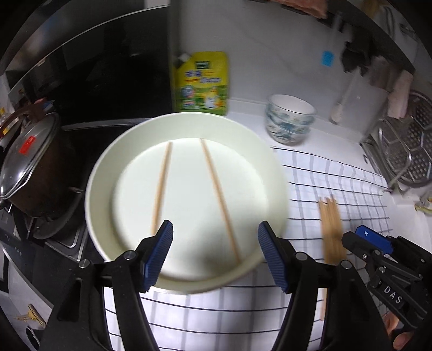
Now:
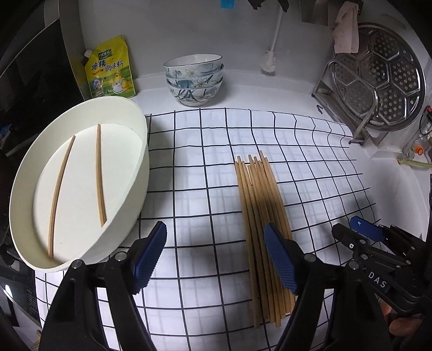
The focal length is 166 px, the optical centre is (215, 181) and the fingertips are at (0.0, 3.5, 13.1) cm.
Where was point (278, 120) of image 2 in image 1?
[343, 170]
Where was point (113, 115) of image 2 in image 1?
[223, 136]
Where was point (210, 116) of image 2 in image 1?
[300, 158]
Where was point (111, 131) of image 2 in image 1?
[218, 150]
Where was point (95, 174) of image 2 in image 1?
[213, 189]
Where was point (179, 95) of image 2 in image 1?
[277, 133]
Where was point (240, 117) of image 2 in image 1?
[320, 163]
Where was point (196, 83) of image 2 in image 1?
[296, 129]
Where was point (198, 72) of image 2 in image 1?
[302, 120]
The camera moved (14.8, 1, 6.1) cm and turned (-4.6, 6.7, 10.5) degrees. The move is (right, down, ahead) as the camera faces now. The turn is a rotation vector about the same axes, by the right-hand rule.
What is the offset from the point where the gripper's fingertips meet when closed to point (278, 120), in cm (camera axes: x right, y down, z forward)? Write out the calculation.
In image 1: (343, 170)
Lens distortion: too large to triangulate
Depth ≈ 29.2 cm
Right of the camera ≈ 12.3 cm
Down from the camera ≈ -11.8 cm
Offset = (right, down, depth) − fingertips = (12.3, -11.8, 29.2) − (0.0, 3.5, 13.1) = (12.3, -15.3, 16.1) cm
If I closed now, would that point be between the fingertips? no
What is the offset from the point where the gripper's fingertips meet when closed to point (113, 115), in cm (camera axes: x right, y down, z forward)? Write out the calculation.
In image 1: (223, 136)
Lens distortion: too large to triangulate
Depth ≈ 24.3 cm
Right of the camera ≈ -18.7 cm
Down from the camera ≈ -11.9 cm
Offset = (right, down, depth) − fingertips = (-18.7, -11.9, 24.3) − (0.0, 3.5, 13.1) = (-18.7, -15.4, 11.2) cm
If I closed now, would that point be between the fingertips? no
